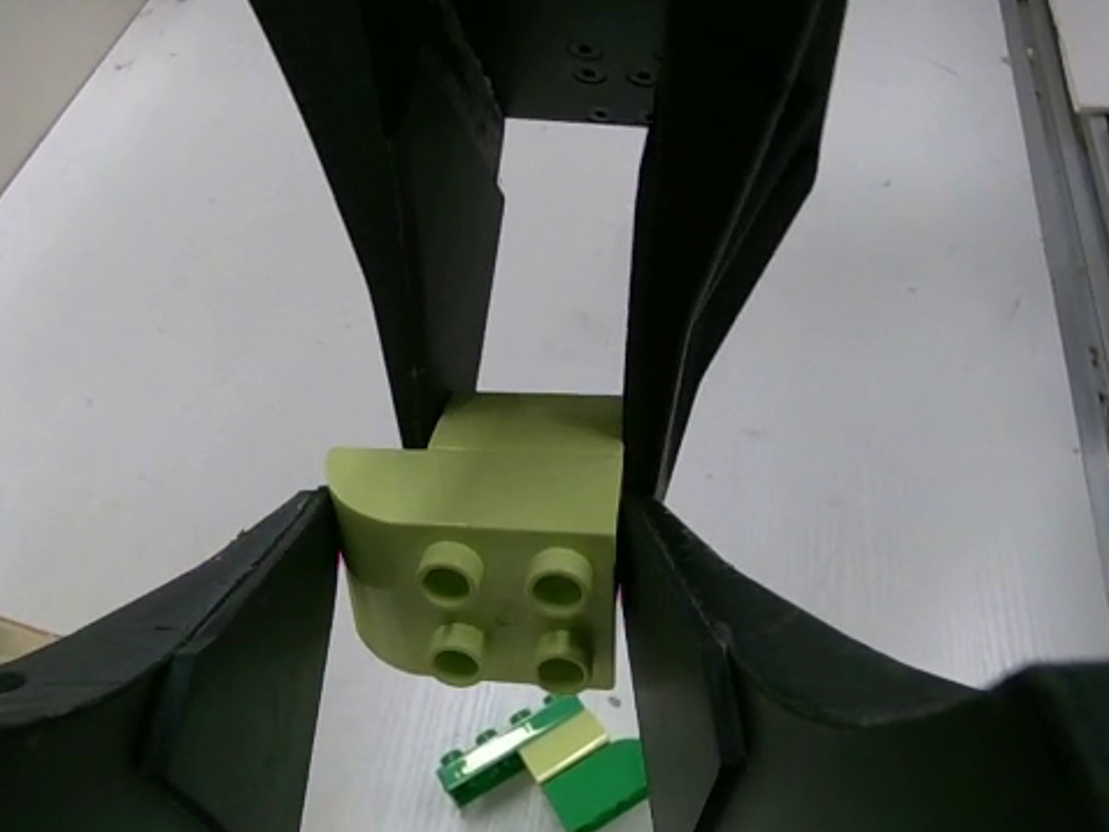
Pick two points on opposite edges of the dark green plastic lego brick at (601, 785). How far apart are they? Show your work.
True size ≈ 2.2 cm
Edge pixels: (586, 759), (619, 815)
Size in the image = √((619 − 586)² + (815 − 759)²) = 65 px
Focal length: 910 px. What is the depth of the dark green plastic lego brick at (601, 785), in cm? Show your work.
Distance from the camera = focal length × true size / size in the image = 910 × 2.2 / 65 = 30.8 cm
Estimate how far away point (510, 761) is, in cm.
36.4
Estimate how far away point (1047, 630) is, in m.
0.391
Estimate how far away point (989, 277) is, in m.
0.511
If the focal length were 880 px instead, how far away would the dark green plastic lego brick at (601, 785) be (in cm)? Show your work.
Distance from the camera = focal length × true size / size in the image = 880 × 2.2 / 65 = 29.8 cm
